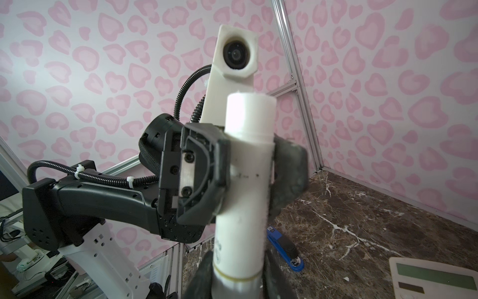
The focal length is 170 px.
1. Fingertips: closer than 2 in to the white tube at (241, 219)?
yes
